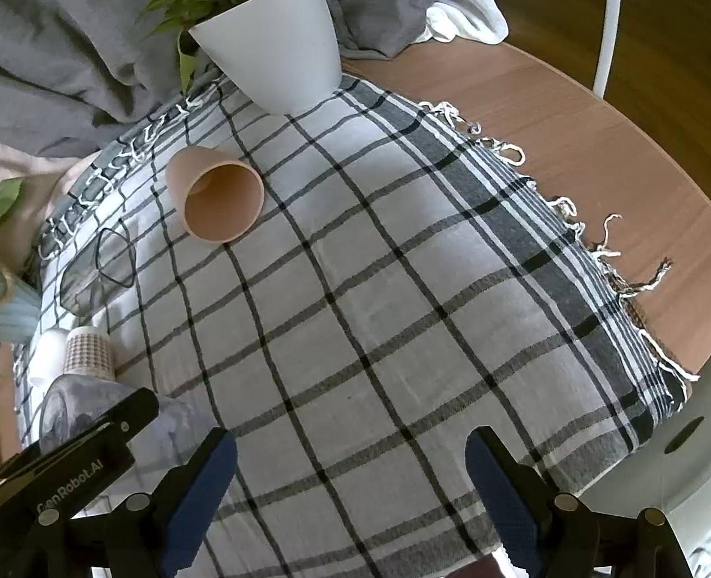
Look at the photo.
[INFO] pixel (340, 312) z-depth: 24 cm
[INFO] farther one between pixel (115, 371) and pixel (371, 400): pixel (115, 371)
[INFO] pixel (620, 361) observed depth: 17 cm
